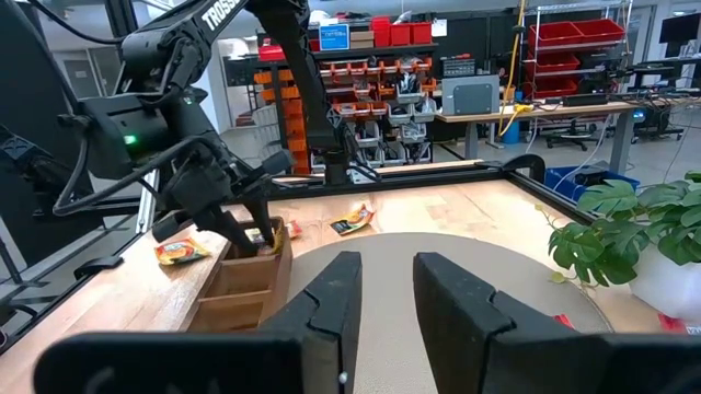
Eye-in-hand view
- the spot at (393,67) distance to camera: 210.3 cm.
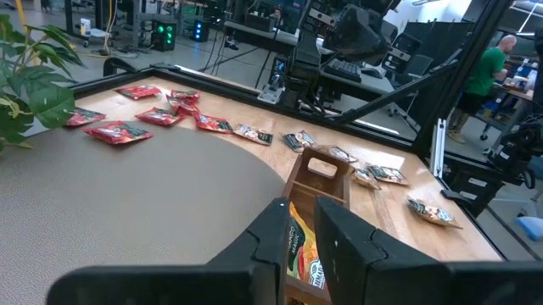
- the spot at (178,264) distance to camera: 24.9 cm.
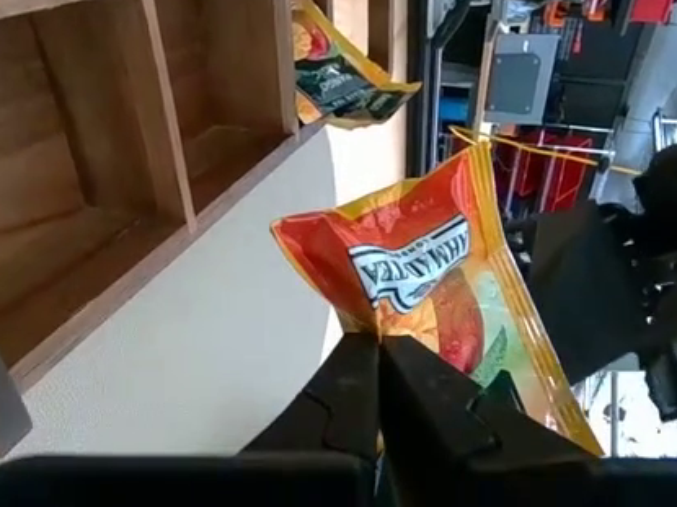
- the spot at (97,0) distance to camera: 13.0 cm.
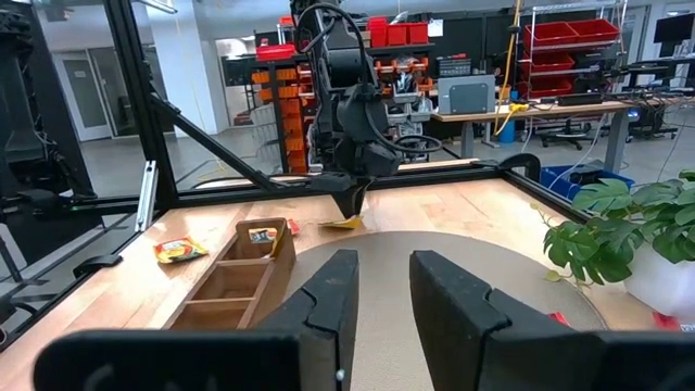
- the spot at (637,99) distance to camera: 242.1 cm.
